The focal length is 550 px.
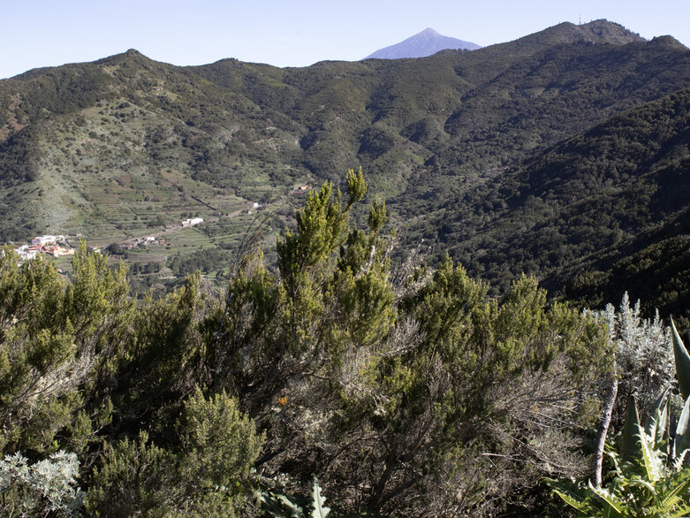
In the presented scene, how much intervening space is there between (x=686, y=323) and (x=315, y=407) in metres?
12.3

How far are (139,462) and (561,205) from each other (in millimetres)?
62941

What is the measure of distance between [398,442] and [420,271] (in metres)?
2.68

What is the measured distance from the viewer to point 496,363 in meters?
5.15

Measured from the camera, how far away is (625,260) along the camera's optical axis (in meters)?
29.4

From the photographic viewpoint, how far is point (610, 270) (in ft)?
101

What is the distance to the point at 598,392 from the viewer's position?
248 inches

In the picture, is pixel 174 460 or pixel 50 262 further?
pixel 50 262

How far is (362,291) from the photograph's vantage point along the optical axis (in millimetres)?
5230

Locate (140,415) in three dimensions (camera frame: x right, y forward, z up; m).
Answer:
(-2.09, 5.70, -1.60)

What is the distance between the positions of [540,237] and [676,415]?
48.5 meters

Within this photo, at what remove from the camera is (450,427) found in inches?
191

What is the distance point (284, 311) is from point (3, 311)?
2692mm

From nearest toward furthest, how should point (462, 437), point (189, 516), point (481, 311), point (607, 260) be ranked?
point (189, 516)
point (462, 437)
point (481, 311)
point (607, 260)

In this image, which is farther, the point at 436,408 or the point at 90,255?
the point at 90,255

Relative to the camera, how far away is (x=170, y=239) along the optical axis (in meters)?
76.6

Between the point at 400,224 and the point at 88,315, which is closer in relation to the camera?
the point at 88,315

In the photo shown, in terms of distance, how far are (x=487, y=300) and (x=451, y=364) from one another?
1.92 meters

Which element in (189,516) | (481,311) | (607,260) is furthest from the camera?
(607,260)

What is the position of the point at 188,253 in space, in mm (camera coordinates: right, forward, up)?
(-19516, 69680, 716)

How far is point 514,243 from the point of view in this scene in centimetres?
5201

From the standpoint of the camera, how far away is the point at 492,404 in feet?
16.5

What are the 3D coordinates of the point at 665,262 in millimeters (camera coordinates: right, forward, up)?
(15271, 25374, -152)
